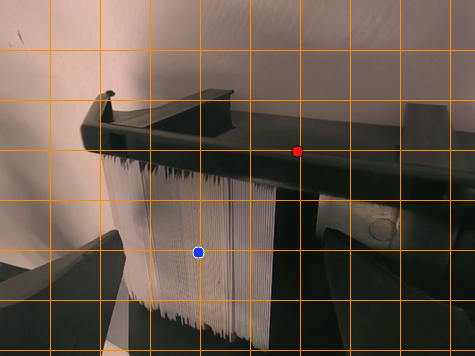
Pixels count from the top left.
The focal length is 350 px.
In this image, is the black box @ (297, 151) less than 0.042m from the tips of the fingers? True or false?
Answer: false
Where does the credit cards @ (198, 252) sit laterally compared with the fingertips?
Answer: 0.011m left
